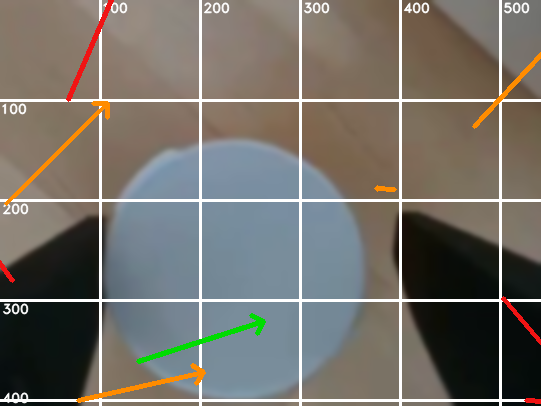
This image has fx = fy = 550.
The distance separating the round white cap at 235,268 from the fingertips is 19 mm.
